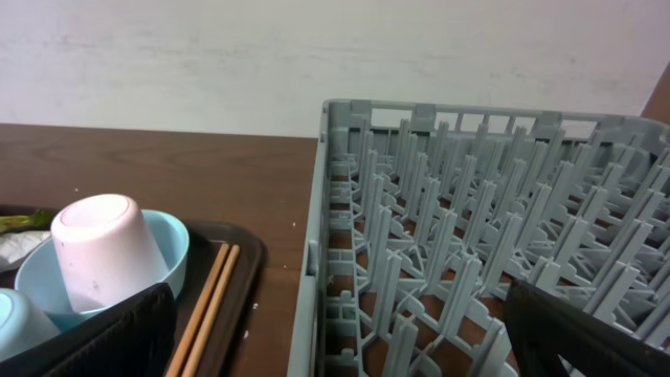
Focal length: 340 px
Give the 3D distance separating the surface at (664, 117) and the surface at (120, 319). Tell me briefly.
About 0.78 metres, straight-line.

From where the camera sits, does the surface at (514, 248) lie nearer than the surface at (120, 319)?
no

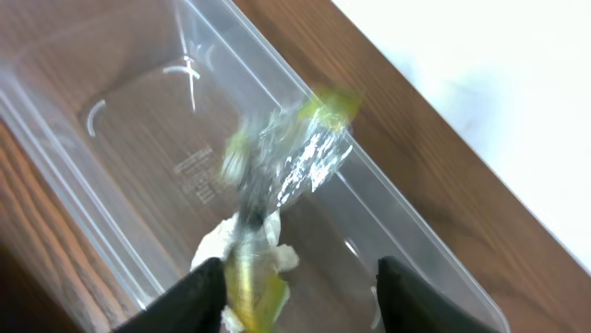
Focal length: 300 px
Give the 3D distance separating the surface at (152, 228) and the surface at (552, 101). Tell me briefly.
About 0.33 metres, straight-line.

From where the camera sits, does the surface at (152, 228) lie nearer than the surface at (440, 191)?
yes

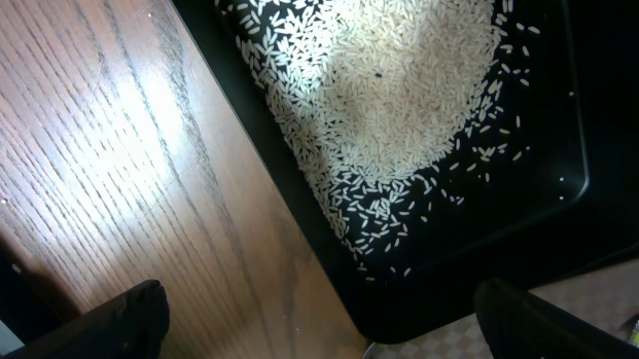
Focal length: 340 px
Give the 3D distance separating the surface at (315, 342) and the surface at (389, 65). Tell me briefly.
About 0.20 metres, straight-line.

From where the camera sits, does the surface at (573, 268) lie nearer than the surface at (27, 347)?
no

